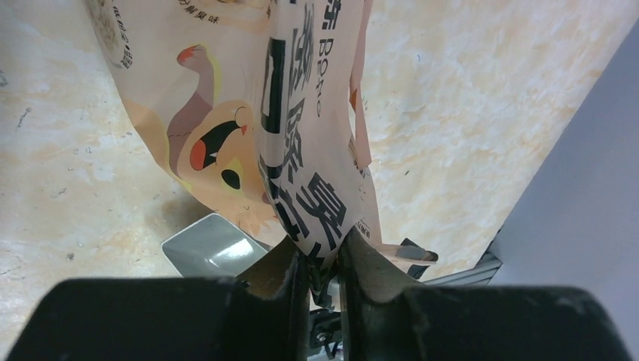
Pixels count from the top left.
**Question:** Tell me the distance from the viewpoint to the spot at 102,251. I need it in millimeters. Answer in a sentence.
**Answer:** From the lens, the spot at 102,251 is about 269 mm away.

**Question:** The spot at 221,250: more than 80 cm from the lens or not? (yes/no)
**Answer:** no

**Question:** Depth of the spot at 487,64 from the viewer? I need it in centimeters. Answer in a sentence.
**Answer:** Looking through the camera, the spot at 487,64 is about 32.8 cm away.

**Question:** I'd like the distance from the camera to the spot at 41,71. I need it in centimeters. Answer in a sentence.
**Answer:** The z-distance from the camera to the spot at 41,71 is 18.6 cm.

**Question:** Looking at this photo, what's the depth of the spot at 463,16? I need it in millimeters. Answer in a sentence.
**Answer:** The spot at 463,16 lies at roughly 283 mm from the camera.

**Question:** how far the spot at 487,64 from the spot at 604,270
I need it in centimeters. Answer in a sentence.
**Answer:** The segment joining the spot at 487,64 and the spot at 604,270 has a length of 41.2 cm.

